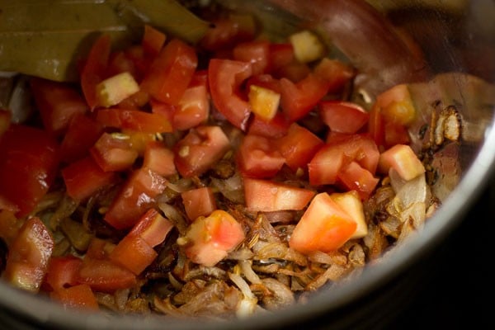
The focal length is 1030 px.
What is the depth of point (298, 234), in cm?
30.2
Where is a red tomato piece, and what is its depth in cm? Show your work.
Location: (134, 120)
Endpoints: (96, 115), (171, 125)
Apparent size = √((171 − 96)² + (125 − 115)²) = 76 px
Actual size ≈ 2.4 cm
Distance = focal length × actual size / apparent size = 1030 × 2.4 / 76 = 32.5 cm
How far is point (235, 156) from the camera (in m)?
0.329
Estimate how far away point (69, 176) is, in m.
0.319
